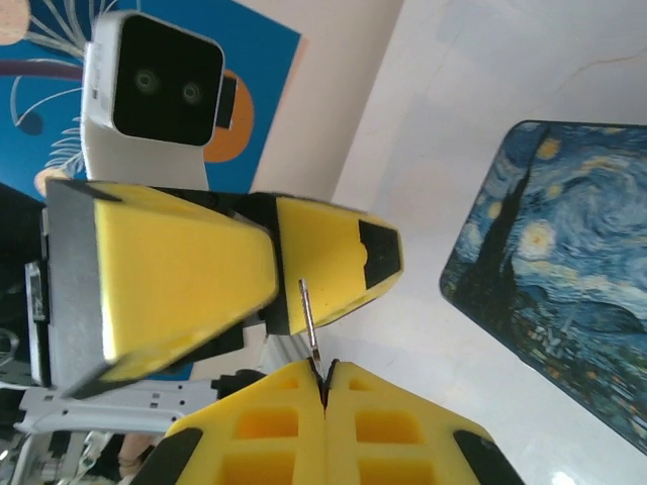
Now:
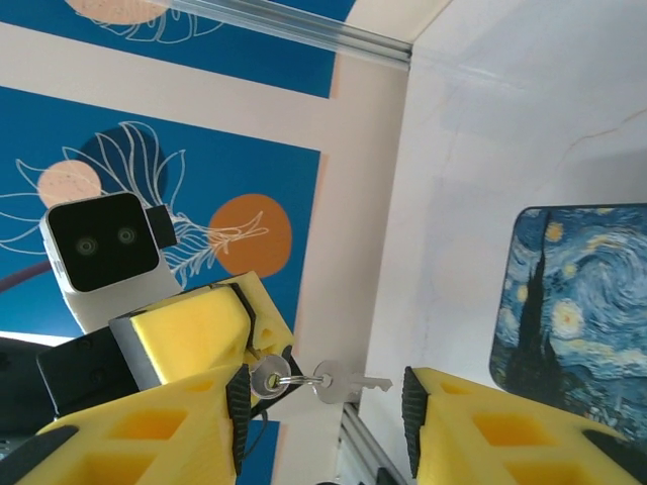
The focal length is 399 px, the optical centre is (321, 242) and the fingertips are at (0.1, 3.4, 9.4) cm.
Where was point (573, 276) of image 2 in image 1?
[556, 197]
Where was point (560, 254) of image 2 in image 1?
[548, 173]
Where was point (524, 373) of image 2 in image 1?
[475, 288]
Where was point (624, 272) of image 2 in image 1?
[614, 197]
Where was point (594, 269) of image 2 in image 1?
[582, 192]
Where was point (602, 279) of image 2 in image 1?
[587, 203]
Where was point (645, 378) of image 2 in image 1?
[603, 304]
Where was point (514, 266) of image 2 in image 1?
[492, 181]
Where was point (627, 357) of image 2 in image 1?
[590, 282]
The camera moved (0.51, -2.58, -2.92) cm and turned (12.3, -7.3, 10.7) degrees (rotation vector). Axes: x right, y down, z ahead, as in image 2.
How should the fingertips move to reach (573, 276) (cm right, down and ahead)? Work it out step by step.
Match in image 1: (556, 197)
Lens distortion: small
Without the rotation = (556, 197) rotated by (-12.3, 7.3, -10.7) degrees = (621, 231)
Shift in x = 621 − 573 = 48 px
Pixels from centre = 621 − 321 = 300 px
Depth = (focal length × move right − pixels from centre × move ahead) / shift = (399 × 0.51 − 300 × (-2.92)) / 48 = (203.49 − (-876)) / 48 = 1079.49 / 48 = 22.5 cm
Right of the camera ≈ 14.4 cm
Down from the camera ≈ 1.9 cm
From the fingertips = (right, down, depth) − fingertips = (14.4, 1.9, 22.5) − (0.1, 3.4, 9.4) = (14.3, -1.5, 13.1) cm
Between the fingers? no
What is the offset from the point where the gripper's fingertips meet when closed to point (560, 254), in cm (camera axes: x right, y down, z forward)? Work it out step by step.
Match in image 1: (548, 173)
Lens distortion: small
Without the rotation = (548, 173) rotated by (-12.3, 7.3, -10.7) degrees = (603, 209)
Shift in y = 209 − 254 = -45 px
Pixels from centre = 209 − 242 = -33 px
Depth = (focal length × move down − pixels from centre × move ahead) / shift = (399 × (-2.58) − (-33) × (-2.92)) / (-45) = (-1029.42 − 96.36) / (-45) = -1125.78 / (-45) = 25.0 cm
Right of the camera ≈ 15.1 cm
Down from the camera ≈ 0.7 cm
From the fingertips = (right, down, depth) − fingertips = (15.1, 0.7, 25.0) − (0.1, 3.4, 9.4) = (15.0, -2.7, 15.6) cm
Between the fingers? no
